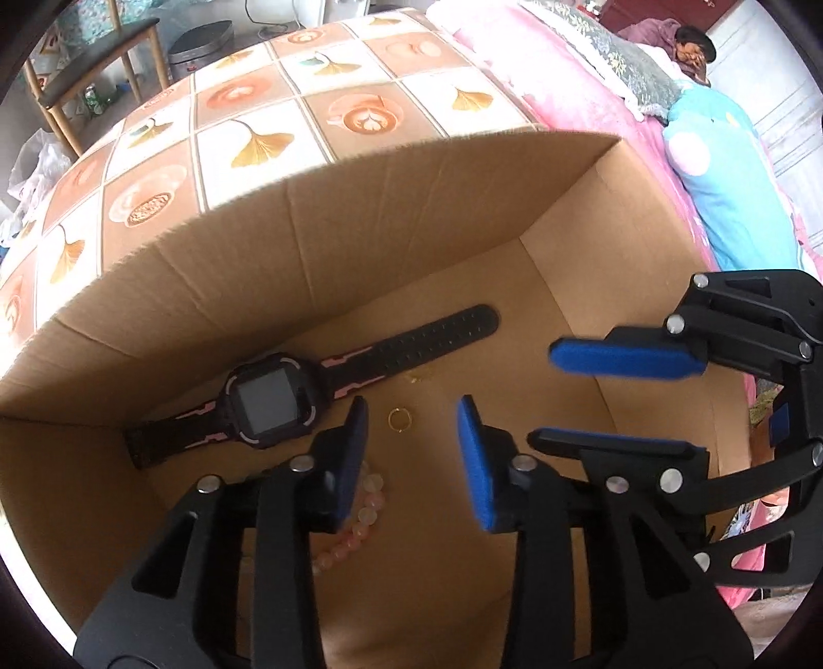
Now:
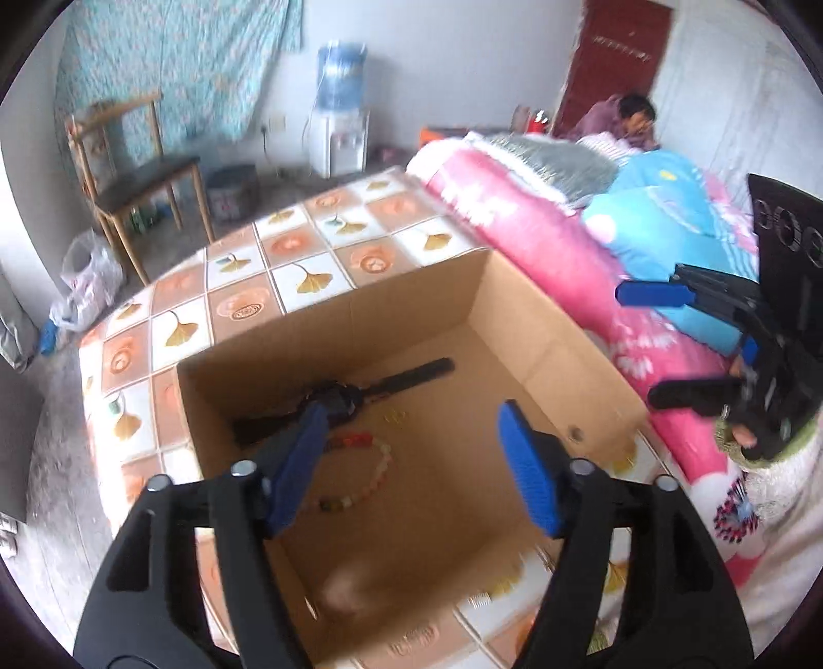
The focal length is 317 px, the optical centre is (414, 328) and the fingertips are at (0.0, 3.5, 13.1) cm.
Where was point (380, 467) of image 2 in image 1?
[365, 517]
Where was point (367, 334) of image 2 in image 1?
[348, 255]
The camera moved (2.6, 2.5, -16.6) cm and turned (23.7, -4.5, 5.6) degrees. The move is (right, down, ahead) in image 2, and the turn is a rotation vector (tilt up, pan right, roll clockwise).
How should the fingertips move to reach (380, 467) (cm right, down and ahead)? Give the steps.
In image 1: (365, 517)
Lens distortion: significant, but it mostly cancels in the depth
Without the rotation = (365, 517) rotated by (-23.7, 4.5, -5.6) degrees = (409, 774)
Disparity in y = 774 - 467 = 307 px
Pixels from centre = 774 - 328 = 446 px
Depth = (focal length * move down - pixels from centre * move ahead) / disparity = (317 * 2.5 - 446 * (-16.6)) / 307 = (792.5 - (-7403.6)) / 307 = 8196.1 / 307 = 26.7 cm
Right of the camera ~ -3.1 cm
Down from the camera ~ 12.7 cm
From the fingertips = (right, down, depth) - fingertips = (-3.1, 12.7, 26.7) - (0.0, 3.5, 13.1) = (-3.1, 9.2, 13.6) cm
Between the fingers? no
